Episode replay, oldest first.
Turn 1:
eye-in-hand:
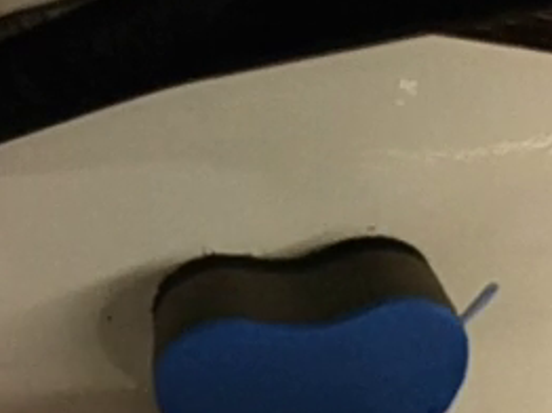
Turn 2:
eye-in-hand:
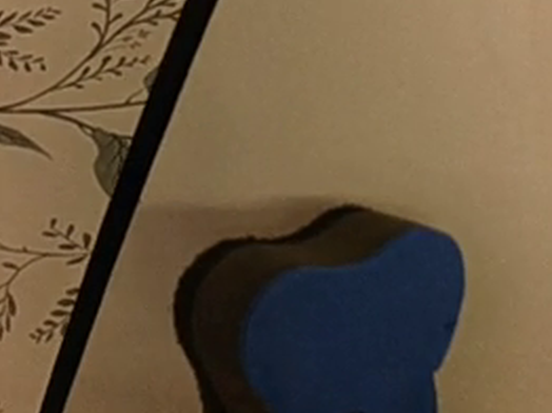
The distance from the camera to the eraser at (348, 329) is 9.1 cm.
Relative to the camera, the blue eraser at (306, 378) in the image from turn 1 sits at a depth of 8.3 cm.
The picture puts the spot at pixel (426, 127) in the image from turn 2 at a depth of 11.4 cm.
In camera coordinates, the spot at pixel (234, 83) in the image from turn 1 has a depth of 8.4 cm.
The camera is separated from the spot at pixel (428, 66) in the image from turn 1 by 8.6 cm.
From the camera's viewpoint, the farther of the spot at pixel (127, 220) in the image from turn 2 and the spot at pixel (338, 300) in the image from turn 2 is the spot at pixel (127, 220) in the image from turn 2.
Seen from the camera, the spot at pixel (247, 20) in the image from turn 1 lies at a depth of 6.3 cm.
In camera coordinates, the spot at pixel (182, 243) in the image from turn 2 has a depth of 13.4 cm.
